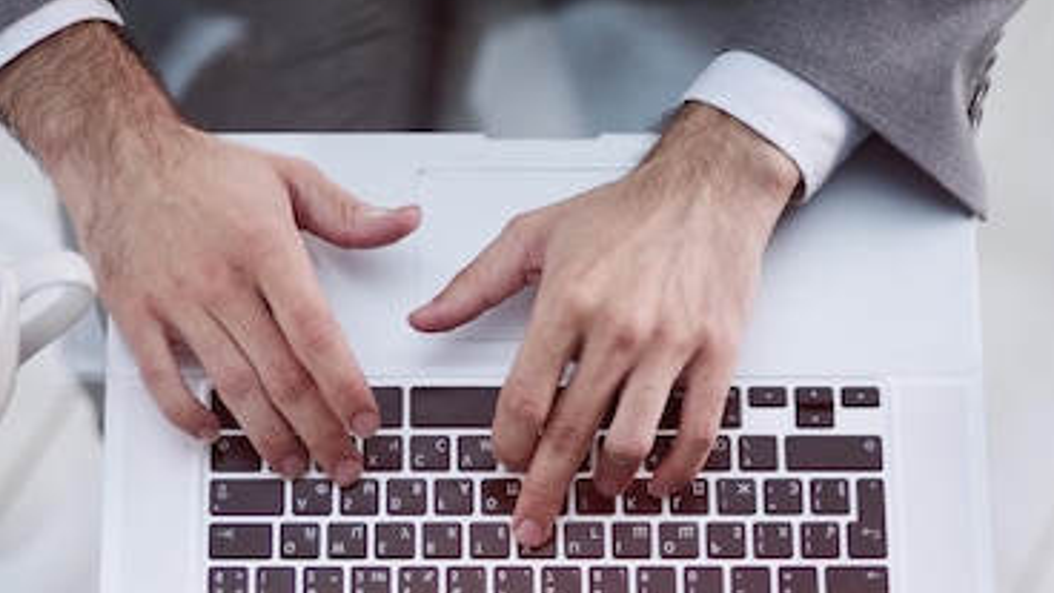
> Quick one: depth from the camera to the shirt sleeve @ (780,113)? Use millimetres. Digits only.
1024
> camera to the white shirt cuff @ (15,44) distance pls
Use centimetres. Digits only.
103
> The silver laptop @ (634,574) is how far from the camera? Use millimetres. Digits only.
983
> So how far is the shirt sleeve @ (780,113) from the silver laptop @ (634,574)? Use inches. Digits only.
8
